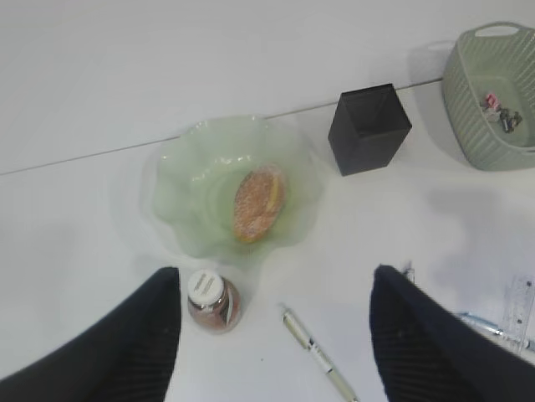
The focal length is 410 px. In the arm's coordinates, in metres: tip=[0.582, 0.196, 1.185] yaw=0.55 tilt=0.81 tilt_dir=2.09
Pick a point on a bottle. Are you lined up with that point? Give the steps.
Bottle: pixel (214, 305)
Going straight down, the gripper lands at: (255, 363)
Offset right in the picture ≈ -0.042 m
Offset up in the picture ≈ 0.043 m
Picture right, in the arm's axes = (cos(yaw), sin(yaw)) = (cos(0.55), sin(0.55)) = (0.853, 0.523)
Picture up, in the arm's axes = (-sin(yaw), cos(yaw)) = (-0.523, 0.853)
Move = offset right × picture right + offset up × picture up = -0.042 × (0.853, 0.523) + 0.043 × (-0.523, 0.853) = (-0.058, 0.015) m
Target = tip + move = (0.582, 0.196) + (-0.058, 0.015) = (0.524, 0.211) m
Distance to move = √((-0.058)² + 0.015²) = 0.060 m
Lined up (within 0.02 m)? 0.060 ≥ 0.02, so no
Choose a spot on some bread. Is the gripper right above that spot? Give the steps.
Bread: pixel (261, 194)
Going straight down, the gripper lands at: (255, 363)
Offset right in the picture ≈ 0.001 m
Offset up in the picture ≈ 0.191 m
Picture right, in the arm's axes = (cos(yaw), sin(yaw)) = (cos(0.55), sin(0.55)) = (0.853, 0.523)
Picture up, in the arm's axes = (-sin(yaw), cos(yaw)) = (-0.523, 0.853)
Move = offset right × picture right + offset up × picture up = 0.001 × (0.853, 0.523) + 0.191 × (-0.523, 0.853) = (-0.099, 0.163) m
Target = tip + move = (0.582, 0.196) + (-0.099, 0.163) = (0.483, 0.359) m
Distance to move = √((-0.099)² + 0.163²) = 0.191 m
Lined up (within 0.02 m)? 0.191 ≥ 0.02, so no
